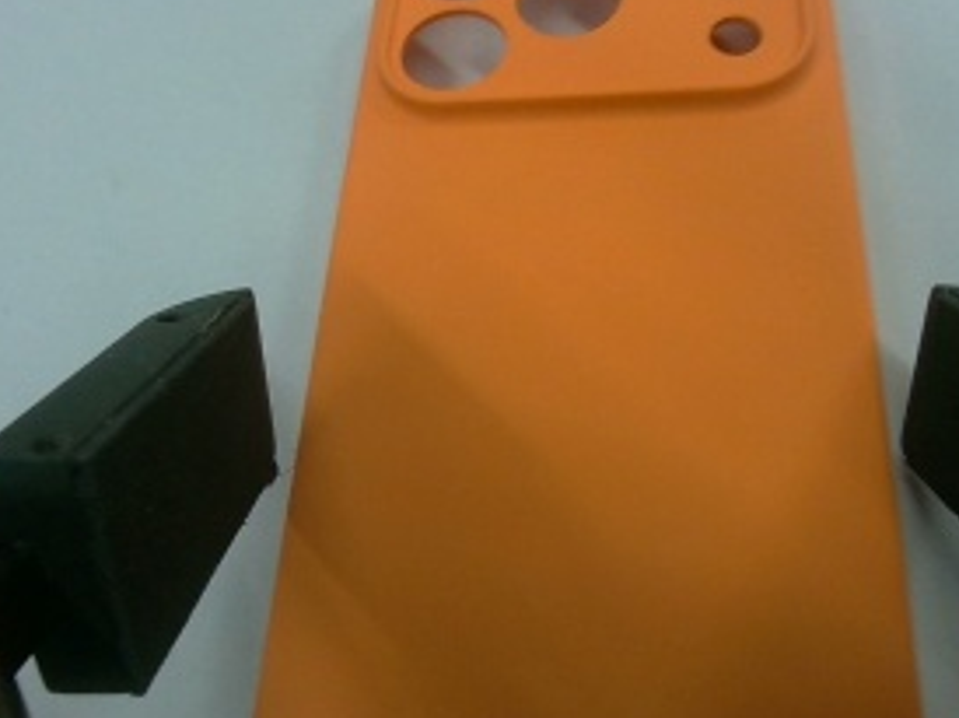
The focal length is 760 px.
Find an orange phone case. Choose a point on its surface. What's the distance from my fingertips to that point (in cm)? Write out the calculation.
Where the fingertips would meet: pixel (594, 387), depth ~ 11.2 cm
Orange phone case: pixel (593, 576), depth ~ 8.4 cm
Ahead = object depth - fingertip depth = 8.4 - 11.2 = -2.8 cm
Right of the fingertips ~ -0.2 cm
Down from the fingertips ~ 1.9 cm
Distance = sqrt(ahead**2 + right**2 + down**2) = sqrt((-2.8)**2 + (-0.2)**2 + 1.9**2) = 3.4 cm
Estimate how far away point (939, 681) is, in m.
0.091
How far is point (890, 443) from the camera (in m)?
0.093
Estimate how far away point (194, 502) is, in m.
0.075
